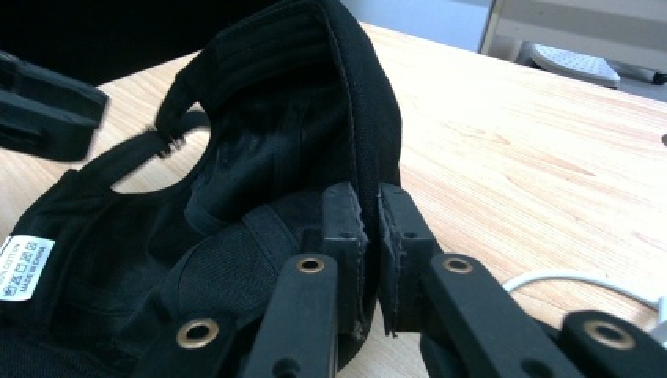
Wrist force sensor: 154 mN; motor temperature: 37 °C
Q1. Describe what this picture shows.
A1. A black cap with an adjustable strap and a white label inside rests on a light wood-grain table, with its edge between the dark jaws of a gripper and a white cable off to the right.

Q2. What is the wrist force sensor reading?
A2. 154 mN

Q3. Identify whichever of the white label at (24, 268) and point (98, 161) lies farther from the camera.
A3. Point (98, 161)

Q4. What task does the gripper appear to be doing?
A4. Gripping or picking up a cap

